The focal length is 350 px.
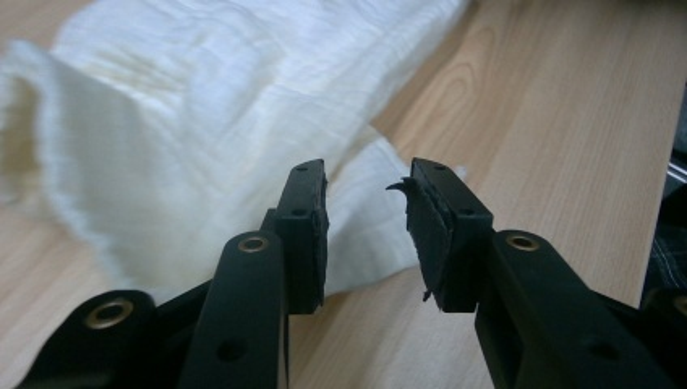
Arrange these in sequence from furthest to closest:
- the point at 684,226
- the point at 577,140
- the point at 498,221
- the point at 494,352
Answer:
the point at 684,226 → the point at 577,140 → the point at 498,221 → the point at 494,352

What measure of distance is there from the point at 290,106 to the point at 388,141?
51 mm

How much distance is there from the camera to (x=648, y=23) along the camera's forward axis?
0.765 feet

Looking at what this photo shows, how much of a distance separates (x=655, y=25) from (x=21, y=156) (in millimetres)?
367

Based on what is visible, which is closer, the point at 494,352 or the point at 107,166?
the point at 494,352

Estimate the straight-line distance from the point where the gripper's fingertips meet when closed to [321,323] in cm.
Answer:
5.8

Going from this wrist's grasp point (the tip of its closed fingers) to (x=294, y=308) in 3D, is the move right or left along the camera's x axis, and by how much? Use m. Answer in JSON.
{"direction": "left", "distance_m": 0.021}

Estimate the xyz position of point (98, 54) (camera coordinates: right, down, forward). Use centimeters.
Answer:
(-12.7, -7.3, 18.1)

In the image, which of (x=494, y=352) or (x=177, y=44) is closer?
(x=494, y=352)

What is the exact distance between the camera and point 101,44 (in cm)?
18.4

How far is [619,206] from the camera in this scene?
17.2 cm

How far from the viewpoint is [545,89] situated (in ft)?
0.653

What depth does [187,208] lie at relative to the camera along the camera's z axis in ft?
0.493

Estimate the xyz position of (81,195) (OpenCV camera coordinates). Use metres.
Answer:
(-0.106, 0.000, 0.141)

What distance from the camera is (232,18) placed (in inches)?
7.68

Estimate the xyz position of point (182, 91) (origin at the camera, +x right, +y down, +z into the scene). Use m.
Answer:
(-0.080, -0.051, 0.173)

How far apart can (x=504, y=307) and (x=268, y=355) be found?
48mm

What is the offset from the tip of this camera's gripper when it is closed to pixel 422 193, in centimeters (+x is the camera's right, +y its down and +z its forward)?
(1.2, -0.2, -1.5)

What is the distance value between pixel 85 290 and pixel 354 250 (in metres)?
0.106

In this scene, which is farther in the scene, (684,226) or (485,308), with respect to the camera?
(684,226)

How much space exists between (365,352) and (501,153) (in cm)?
11.7

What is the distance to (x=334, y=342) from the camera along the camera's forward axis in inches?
5.30

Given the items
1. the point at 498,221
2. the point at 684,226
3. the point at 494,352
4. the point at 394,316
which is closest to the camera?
the point at 494,352

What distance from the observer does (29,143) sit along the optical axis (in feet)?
0.481

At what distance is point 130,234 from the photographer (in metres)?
0.142

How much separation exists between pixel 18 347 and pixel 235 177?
0.097 metres

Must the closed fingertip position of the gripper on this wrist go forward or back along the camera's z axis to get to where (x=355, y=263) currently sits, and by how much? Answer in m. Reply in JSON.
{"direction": "forward", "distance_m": 0.036}
